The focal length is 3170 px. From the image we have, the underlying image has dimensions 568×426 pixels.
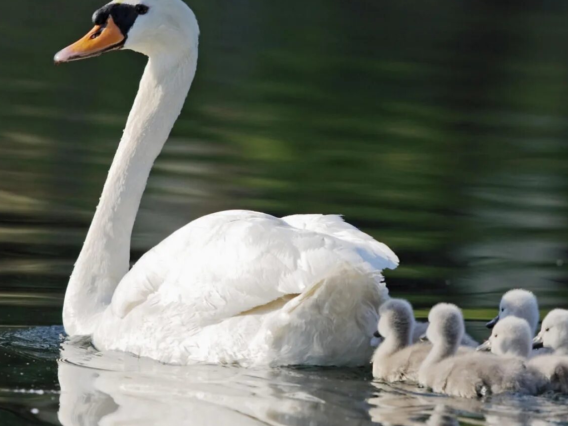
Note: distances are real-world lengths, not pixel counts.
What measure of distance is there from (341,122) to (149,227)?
45.2 feet

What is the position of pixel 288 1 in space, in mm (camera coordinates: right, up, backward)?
(108, 4590, -68755)

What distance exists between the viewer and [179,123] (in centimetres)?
3696

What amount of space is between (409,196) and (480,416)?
46.9ft

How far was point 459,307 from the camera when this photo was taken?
1996cm

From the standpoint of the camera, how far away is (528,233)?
83.7 feet

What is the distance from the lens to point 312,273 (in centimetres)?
1573

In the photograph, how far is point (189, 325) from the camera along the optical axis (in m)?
16.6

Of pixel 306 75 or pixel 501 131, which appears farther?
pixel 306 75

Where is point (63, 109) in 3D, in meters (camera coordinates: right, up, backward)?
(-2.67, 1.25, -38.45)

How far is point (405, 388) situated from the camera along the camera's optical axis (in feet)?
51.6

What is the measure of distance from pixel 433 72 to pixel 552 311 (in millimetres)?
33429

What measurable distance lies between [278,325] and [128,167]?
4006mm

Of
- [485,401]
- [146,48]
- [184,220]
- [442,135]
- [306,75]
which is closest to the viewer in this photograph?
[485,401]

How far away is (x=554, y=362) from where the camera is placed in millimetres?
15561

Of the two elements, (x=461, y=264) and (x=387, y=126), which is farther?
(x=387, y=126)

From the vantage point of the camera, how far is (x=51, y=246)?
23.1 m

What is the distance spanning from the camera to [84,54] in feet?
63.6

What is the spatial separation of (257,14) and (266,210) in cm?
3808

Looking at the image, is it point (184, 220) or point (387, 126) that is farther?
point (387, 126)

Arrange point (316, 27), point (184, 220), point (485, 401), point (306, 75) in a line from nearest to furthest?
point (485, 401) → point (184, 220) → point (306, 75) → point (316, 27)

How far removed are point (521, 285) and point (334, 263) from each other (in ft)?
20.2

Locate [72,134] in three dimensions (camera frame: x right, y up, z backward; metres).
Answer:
(-2.29, 0.85, -34.47)
